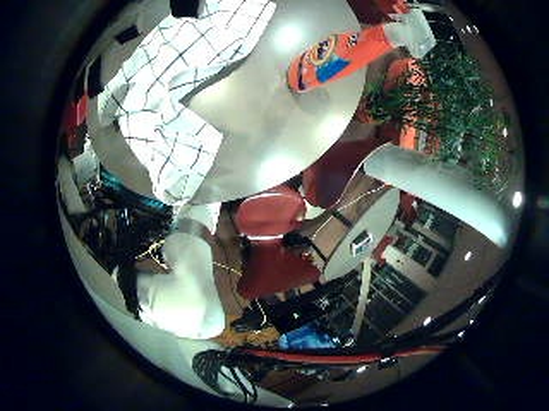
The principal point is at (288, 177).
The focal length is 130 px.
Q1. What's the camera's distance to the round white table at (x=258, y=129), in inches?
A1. around 10.5 in

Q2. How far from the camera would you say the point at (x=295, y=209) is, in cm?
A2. around 87.8 cm

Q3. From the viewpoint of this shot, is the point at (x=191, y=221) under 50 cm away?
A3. yes

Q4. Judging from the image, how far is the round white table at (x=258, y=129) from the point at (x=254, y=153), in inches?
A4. around 2.1 in

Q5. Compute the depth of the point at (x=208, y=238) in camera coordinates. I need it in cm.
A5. around 20.6 cm

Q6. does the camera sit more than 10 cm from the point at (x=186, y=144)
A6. yes

